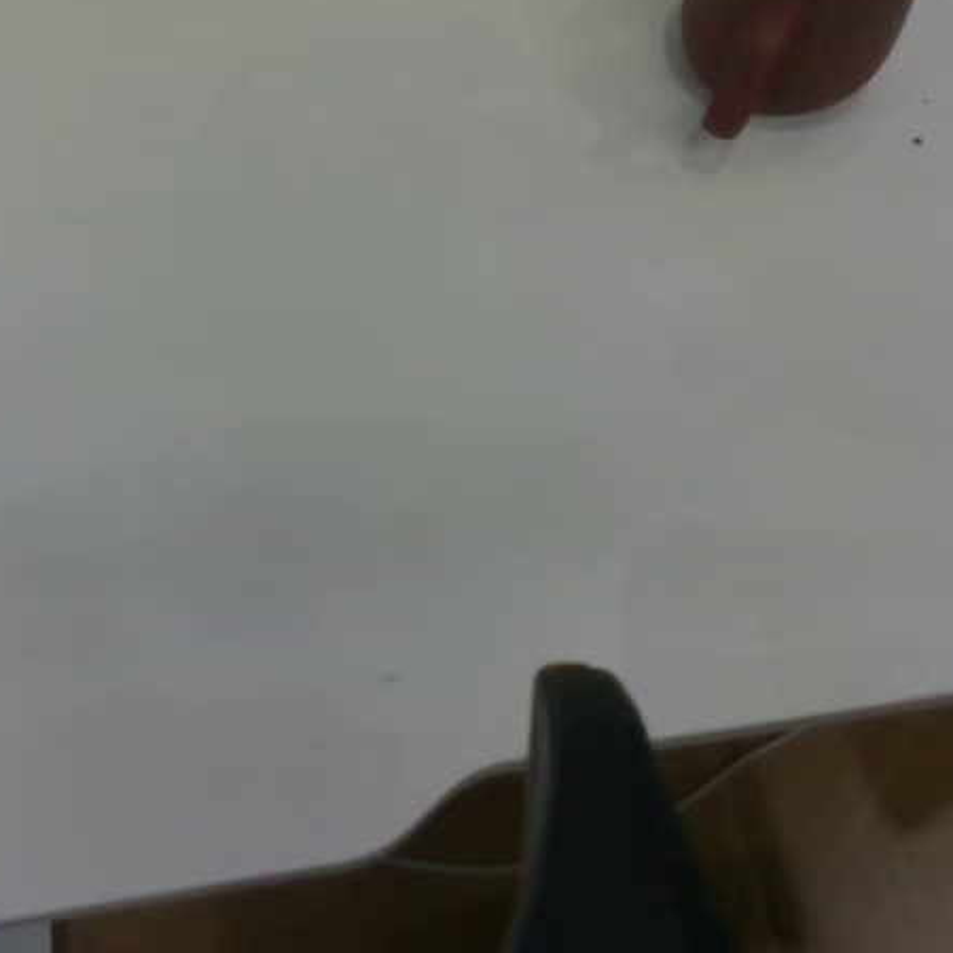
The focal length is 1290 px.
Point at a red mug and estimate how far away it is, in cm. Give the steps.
Position in the image: (790, 20)
Endpoints: (682, 38), (896, 38)
Size in the image = 896 - 682 = 214 px
Physical size ~ 8.5 cm
Depth = focal length * physical size / size in the image = 1290 * 8.5 / 214 = 51.2 cm
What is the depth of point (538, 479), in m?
0.50
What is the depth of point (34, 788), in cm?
45.5
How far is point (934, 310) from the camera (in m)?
0.53
